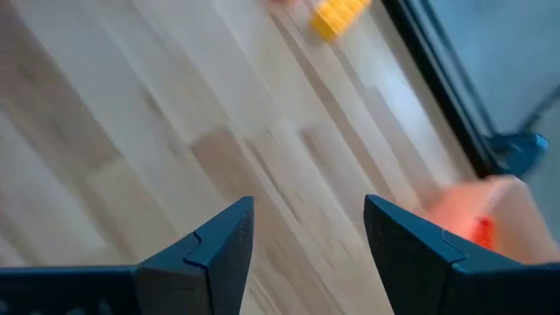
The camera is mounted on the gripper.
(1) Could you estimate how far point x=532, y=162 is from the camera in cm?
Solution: The depth is 34.9 centimetres.
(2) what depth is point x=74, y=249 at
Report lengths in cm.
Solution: I'd estimate 20.2 centimetres.
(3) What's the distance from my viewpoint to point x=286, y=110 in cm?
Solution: Estimated at 27.6 centimetres.
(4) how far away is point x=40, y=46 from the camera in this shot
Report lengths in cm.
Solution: Looks like 20.6 centimetres.
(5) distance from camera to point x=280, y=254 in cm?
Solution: Depth: 26.0 centimetres.
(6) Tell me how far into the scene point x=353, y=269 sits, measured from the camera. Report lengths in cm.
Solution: The camera is 28.8 centimetres from point x=353, y=269.
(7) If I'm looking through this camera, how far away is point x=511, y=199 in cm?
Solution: That's 30.9 centimetres.
